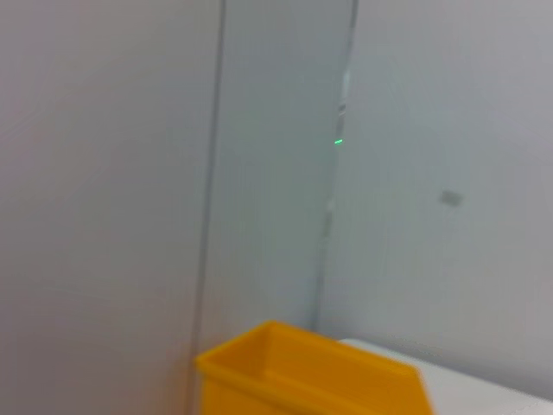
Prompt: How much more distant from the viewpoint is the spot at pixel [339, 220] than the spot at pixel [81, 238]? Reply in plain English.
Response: With the spot at pixel [81, 238] set to zero depth, the spot at pixel [339, 220] sits at 49.9 centimetres.

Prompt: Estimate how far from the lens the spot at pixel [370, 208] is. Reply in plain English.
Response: From where the picture was taken, the spot at pixel [370, 208] is about 89.3 centimetres away.

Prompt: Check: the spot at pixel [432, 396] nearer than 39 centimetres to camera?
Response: No.

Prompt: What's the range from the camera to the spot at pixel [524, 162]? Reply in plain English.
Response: The spot at pixel [524, 162] is at a depth of 76.7 centimetres.

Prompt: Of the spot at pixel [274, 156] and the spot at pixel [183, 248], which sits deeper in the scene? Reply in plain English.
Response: Of the spot at pixel [274, 156] and the spot at pixel [183, 248], the one farther from the camera is the spot at pixel [274, 156].

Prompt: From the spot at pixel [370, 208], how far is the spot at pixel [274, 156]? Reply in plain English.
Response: Going straight from the spot at pixel [370, 208] to the spot at pixel [274, 156] covers 27.9 centimetres.

